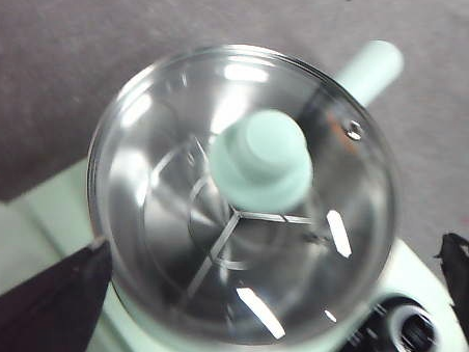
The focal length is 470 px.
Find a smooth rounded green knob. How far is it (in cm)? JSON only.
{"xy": [261, 172], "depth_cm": 20.3}
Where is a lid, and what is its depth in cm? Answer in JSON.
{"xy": [241, 183], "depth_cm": 20.9}
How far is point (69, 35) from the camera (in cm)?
40.9
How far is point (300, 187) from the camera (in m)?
0.218
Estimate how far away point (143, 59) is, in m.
0.418
